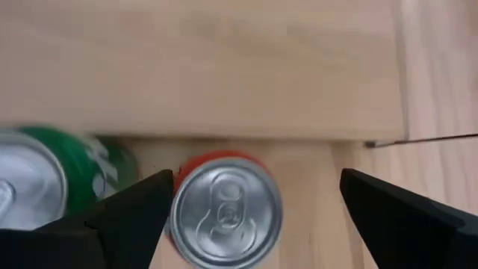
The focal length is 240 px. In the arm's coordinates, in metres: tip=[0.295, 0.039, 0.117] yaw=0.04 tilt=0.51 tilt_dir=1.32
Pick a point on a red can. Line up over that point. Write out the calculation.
Red can: at (225, 209)
Going straight down, the gripper lands at: (254, 176)
Gap right in the picture: about -0.014 m
Gap up in the picture: about -0.015 m
Picture right, in the arm's axes = (cos(yaw), sin(yaw)) = (cos(0.04), sin(0.04)) = (0.999, 0.040)
Picture up, in the arm's axes = (-sin(yaw), cos(yaw)) = (-0.040, 0.999)
Move = gap right * picture right + gap up * picture up = -0.014 * (0.999, 0.040) + (-0.015) * (-0.040, 0.999) = (-0.013, -0.016) m
Goal = tip + move = (0.295, 0.039) + (-0.013, -0.016) = (0.282, 0.023) m
Distance to move = sqrt((-0.013)^2 + (-0.016)^2) = 0.021 m
Lined up before the move (within 0.02 m)? 0.021 >= 0.02, so no
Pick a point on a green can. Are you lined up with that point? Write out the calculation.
Green can: at (52, 183)
Going straight down, the gripper lands at: (254, 176)
Gap right in the picture: about -0.092 m
Gap up in the picture: about -0.002 m
Picture right, in the arm's axes = (cos(yaw), sin(yaw)) = (cos(0.04), sin(0.04)) = (0.999, 0.040)
Picture up, in the arm's axes = (-sin(yaw), cos(yaw)) = (-0.040, 0.999)
Move = gap right * picture right + gap up * picture up = -0.092 * (0.999, 0.040) + (-0.002) * (-0.040, 0.999) = (-0.092, -0.006) m
Goal = tip + move = (0.295, 0.039) + (-0.092, -0.006) = (0.203, 0.033) m
Distance to move = sqrt((-0.092)^2 + (-0.006)^2) = 0.092 m
Lined up (within 0.02 m)? 0.092 >= 0.02, so no
